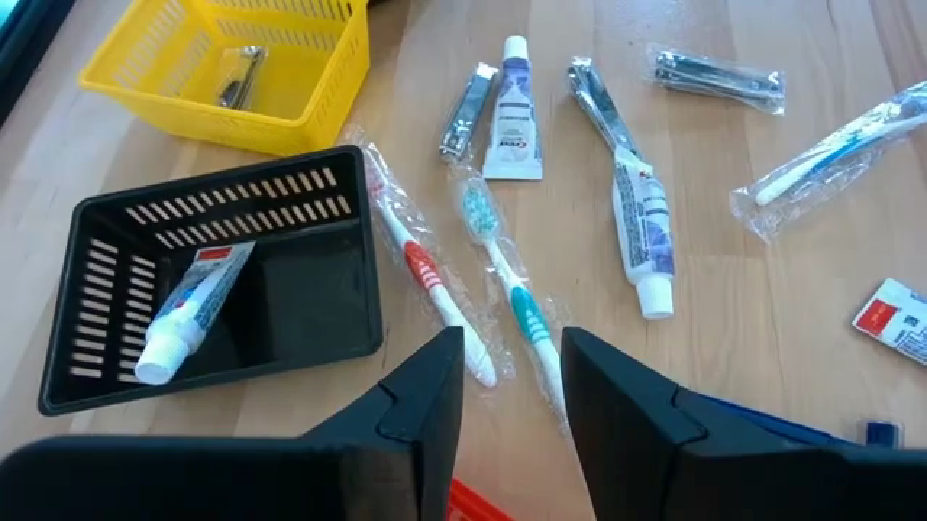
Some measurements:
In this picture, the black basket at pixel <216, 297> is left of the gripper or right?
left
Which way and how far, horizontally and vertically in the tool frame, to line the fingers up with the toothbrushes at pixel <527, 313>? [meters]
0.021 m to the right, 0.054 m down
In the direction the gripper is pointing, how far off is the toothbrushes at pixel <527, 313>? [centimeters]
~12.9 cm
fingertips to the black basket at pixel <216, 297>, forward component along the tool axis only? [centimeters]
~12.4 cm
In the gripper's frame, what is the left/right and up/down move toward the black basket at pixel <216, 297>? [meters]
0.141 m to the left, 0.043 m down
